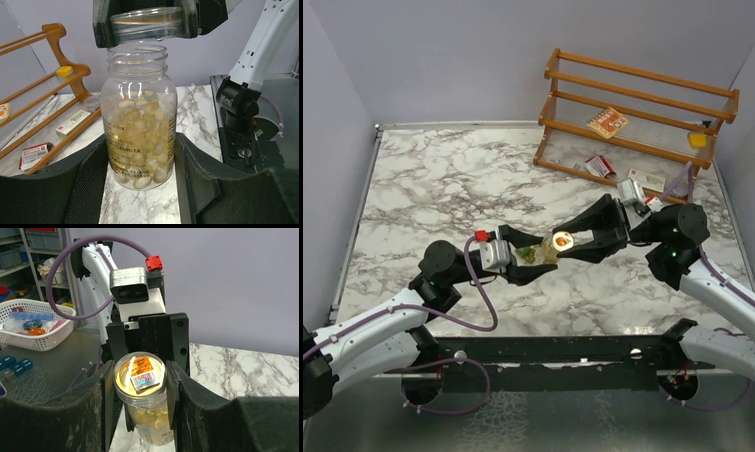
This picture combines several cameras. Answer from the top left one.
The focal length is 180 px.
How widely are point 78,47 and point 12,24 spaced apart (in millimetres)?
251

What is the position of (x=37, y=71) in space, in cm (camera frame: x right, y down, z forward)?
(-51.1, -19.3, 81.9)

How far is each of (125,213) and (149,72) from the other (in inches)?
14.11

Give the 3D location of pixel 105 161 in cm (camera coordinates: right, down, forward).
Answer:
(-3.2, 3.3, 12.9)

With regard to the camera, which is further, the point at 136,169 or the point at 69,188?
the point at 136,169

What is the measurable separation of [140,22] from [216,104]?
564mm

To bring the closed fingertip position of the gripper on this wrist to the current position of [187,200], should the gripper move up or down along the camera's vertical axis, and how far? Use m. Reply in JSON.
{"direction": "down", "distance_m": 0.029}

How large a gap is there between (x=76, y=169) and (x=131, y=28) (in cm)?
7.2

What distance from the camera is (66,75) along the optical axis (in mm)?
613

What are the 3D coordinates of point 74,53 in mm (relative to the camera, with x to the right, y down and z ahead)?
(-322, -258, 769)

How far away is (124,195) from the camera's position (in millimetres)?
408

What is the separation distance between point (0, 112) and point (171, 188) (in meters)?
0.465

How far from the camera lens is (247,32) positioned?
624 millimetres

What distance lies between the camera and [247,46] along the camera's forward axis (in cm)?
38.8

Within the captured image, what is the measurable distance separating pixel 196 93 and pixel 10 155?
0.660 m

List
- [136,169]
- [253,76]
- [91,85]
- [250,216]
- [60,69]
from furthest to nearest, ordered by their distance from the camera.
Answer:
[91,85] > [60,69] > [253,76] > [136,169] > [250,216]

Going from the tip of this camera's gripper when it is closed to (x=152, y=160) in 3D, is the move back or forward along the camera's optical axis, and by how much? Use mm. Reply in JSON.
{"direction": "back", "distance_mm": 31}

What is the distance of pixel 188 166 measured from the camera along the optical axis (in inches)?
3.81

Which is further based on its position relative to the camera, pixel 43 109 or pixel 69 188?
pixel 43 109

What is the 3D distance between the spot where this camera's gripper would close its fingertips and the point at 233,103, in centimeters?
32.6

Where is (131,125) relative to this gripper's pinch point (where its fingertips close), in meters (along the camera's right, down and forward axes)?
(-0.004, -0.012, -0.043)

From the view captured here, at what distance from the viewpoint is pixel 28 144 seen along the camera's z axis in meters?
0.600

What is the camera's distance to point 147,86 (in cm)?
10.4

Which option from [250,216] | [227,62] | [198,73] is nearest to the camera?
[250,216]

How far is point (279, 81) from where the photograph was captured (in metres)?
0.642

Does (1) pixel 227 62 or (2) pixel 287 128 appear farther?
(1) pixel 227 62

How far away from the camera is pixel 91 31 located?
2.296 ft
